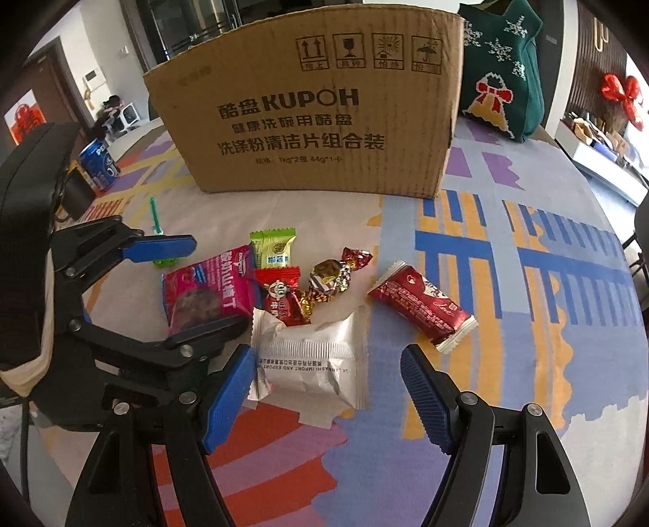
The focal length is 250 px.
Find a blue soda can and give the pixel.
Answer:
[97, 162]

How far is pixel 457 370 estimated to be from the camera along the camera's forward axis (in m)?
0.116

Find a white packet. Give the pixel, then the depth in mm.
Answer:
(312, 357), 104 mm

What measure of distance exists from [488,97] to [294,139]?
9.98 inches

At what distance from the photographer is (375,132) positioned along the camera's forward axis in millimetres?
138

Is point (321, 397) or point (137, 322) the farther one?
point (137, 322)

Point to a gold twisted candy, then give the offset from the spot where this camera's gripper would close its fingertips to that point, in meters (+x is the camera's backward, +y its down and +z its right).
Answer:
(329, 276), offset (-0.009, -0.038, -0.001)

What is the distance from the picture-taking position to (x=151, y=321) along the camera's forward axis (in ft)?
0.515

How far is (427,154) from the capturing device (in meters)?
0.142

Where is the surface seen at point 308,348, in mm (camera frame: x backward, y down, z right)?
(-106, 30, -9)

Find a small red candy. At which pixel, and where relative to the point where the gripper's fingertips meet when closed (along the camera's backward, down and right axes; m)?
[282,300], offset (-0.003, -0.025, -0.026)

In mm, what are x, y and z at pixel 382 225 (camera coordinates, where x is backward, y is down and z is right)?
(-173, -38, 39)

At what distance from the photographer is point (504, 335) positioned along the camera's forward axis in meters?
0.120

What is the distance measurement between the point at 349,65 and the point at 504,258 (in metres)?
0.160

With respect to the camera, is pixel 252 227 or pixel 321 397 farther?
pixel 252 227

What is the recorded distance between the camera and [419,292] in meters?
0.123

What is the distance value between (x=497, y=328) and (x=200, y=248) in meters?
0.223

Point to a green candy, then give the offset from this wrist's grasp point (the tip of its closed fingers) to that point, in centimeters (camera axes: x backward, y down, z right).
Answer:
[274,247], offset (-2.2, -5.6, -3.4)

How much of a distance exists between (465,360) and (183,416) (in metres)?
0.134

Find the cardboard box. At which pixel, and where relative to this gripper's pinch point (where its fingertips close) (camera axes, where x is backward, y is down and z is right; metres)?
(316,114), offset (-0.004, -0.141, -0.008)

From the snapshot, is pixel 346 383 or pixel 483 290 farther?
pixel 483 290

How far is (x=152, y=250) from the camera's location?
137 mm

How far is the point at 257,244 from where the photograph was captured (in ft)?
0.507
